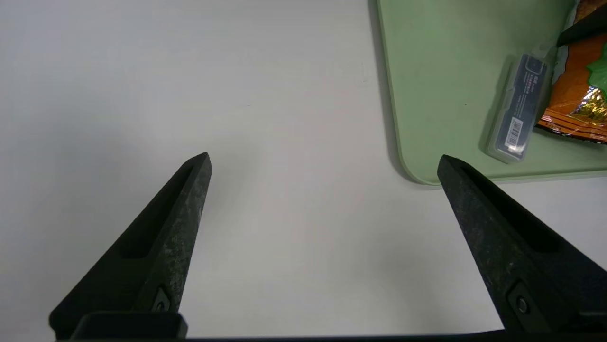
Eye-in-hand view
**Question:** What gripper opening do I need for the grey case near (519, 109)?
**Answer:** 3.8 cm

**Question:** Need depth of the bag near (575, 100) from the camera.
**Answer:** 30.4 cm

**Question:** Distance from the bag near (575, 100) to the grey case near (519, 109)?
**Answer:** 4.9 cm

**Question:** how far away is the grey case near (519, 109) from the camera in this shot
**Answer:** 31.9 cm

